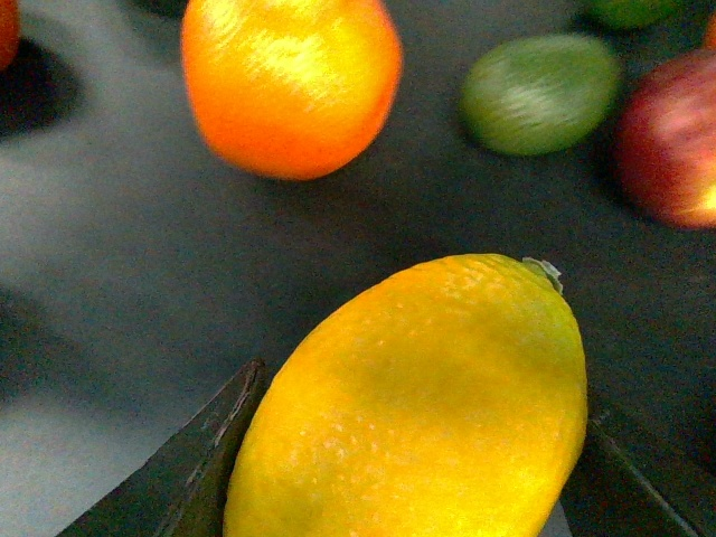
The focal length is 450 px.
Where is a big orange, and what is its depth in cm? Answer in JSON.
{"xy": [292, 78], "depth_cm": 14.5}
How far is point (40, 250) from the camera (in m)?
0.204
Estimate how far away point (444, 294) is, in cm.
7.9
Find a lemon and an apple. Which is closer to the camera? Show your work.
Lemon: at (426, 413), depth ≈ 6.7 cm
Apple: at (665, 139), depth ≈ 17.6 cm
Compare the depths: 6.7 < 17.6
Closer to the camera: lemon
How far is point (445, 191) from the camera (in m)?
0.217
